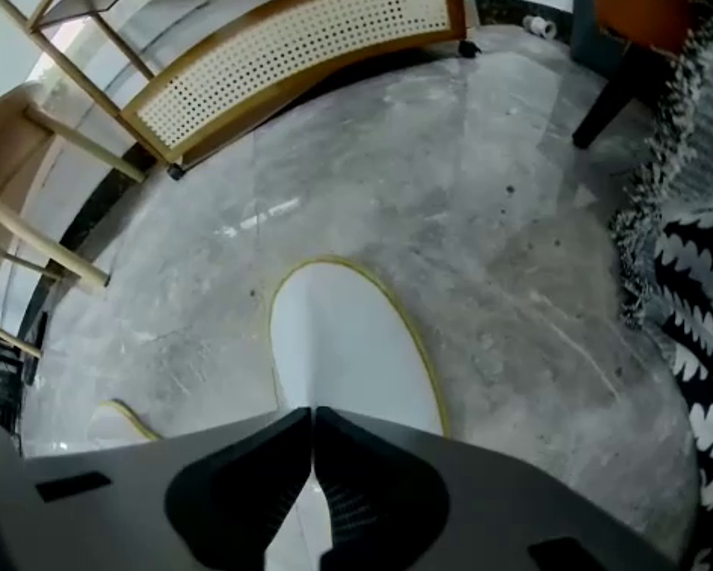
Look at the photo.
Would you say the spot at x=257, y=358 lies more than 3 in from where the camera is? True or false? true
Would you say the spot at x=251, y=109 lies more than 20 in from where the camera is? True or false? false
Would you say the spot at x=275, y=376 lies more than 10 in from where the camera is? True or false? false
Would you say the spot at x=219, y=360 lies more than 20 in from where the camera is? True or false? false
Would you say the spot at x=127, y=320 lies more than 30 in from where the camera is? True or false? false
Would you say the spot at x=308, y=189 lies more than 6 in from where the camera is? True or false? true
